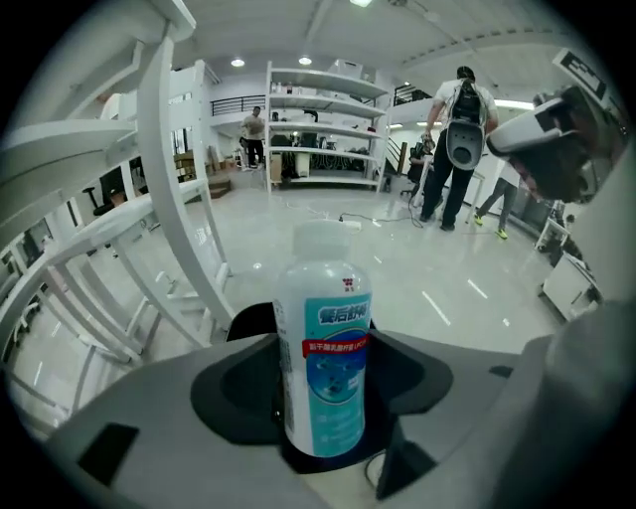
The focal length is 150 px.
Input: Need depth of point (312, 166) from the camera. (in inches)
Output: 104.3
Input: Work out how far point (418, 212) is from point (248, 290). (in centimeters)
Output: 208.5
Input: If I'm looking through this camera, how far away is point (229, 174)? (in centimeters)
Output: 230.4
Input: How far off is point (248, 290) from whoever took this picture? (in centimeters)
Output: 57.6
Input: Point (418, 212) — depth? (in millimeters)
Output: 1720
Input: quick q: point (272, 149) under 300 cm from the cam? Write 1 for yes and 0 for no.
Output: 1
